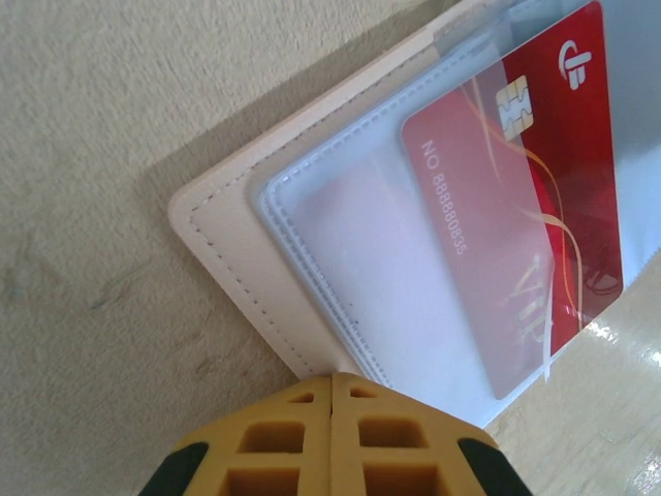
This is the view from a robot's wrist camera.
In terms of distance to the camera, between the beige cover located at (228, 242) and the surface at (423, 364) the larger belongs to the surface at (423, 364).
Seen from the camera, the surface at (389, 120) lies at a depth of 75mm.
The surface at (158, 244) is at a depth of 70mm.
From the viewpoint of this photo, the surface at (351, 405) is 75mm away.
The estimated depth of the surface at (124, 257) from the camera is 68mm.
